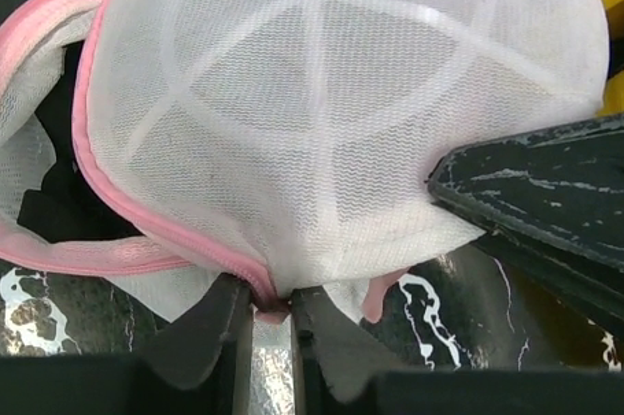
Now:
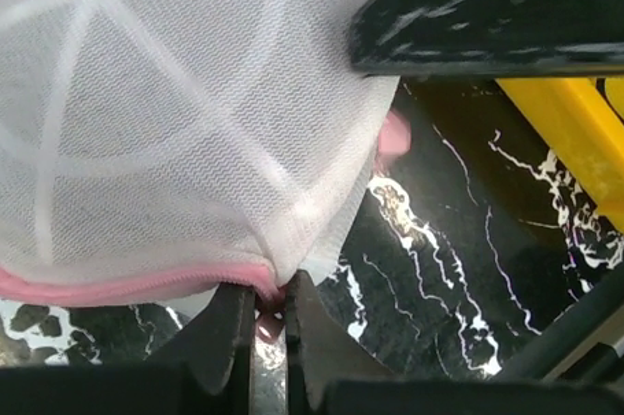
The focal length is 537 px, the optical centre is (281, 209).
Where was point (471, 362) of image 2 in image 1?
out of view
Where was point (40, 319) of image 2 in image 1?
[39, 318]
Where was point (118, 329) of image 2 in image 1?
[107, 350]
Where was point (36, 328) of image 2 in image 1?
[33, 325]
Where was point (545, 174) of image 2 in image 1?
hidden
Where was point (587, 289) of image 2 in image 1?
out of view
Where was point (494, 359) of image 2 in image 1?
out of view
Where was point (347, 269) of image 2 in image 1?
hidden
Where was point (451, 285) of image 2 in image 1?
hidden
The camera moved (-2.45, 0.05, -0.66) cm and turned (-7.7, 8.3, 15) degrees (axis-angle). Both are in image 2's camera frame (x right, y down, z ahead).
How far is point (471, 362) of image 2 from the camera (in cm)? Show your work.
Same point in image 1: out of view, so can't triangulate
Depth ≈ 31.4 cm
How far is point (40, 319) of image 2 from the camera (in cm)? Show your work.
Same point in image 1: (39, 318)
Lens distortion: small
With the camera's turn undone = (39, 318) rotated by (7.7, -8.3, -15) degrees = (-23, 322)
Disparity in x = -23 - 40 = -63 px
Pixels from centre = -23 - 281 = -304 px
Depth = (focal length * move right - pixels from centre * move ahead) / disparity = (537 * (-2.45) - (-304) * (-0.66)) / (-63) = (-1315.65 - 200.64) / (-63) = -1516.29 / (-63) = 24.1 cm
